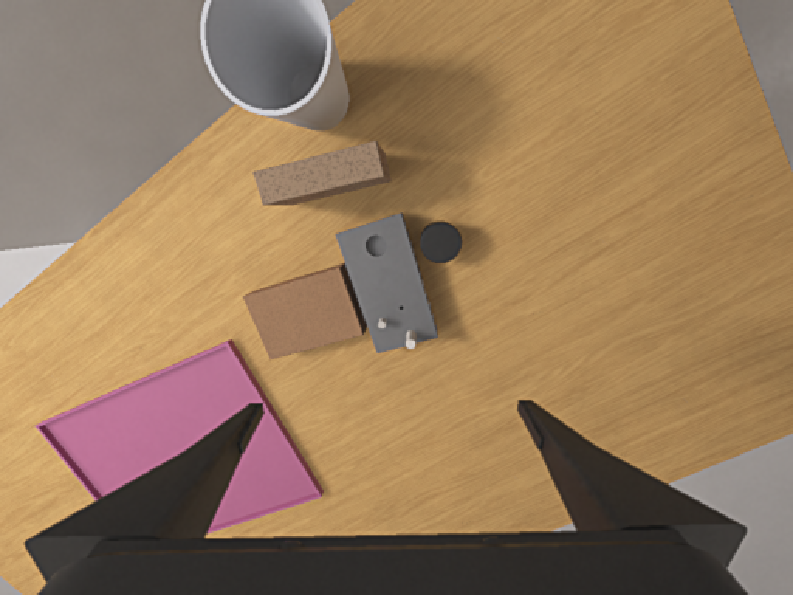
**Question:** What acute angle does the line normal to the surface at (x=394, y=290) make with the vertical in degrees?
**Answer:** about 0°

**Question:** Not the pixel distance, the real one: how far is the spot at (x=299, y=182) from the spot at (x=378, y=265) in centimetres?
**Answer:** about 11 centimeters

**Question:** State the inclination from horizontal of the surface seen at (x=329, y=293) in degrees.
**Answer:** about 0°

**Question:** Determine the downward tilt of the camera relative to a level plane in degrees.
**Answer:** about 74°

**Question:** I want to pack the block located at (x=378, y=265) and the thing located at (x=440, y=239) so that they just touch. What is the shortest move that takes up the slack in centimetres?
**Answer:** about 1 centimeter

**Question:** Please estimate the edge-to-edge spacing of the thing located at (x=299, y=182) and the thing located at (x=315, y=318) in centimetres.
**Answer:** about 7 centimeters

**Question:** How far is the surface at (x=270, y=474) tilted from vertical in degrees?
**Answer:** about 90°

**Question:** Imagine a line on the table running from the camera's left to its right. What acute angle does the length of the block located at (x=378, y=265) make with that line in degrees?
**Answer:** about 73°

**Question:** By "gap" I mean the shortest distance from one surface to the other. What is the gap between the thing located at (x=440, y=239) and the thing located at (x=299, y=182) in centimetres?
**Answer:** about 6 centimeters

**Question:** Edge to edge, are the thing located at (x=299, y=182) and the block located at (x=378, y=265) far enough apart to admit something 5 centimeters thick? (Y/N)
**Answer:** N

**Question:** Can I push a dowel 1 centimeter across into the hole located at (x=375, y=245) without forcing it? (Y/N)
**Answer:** Y

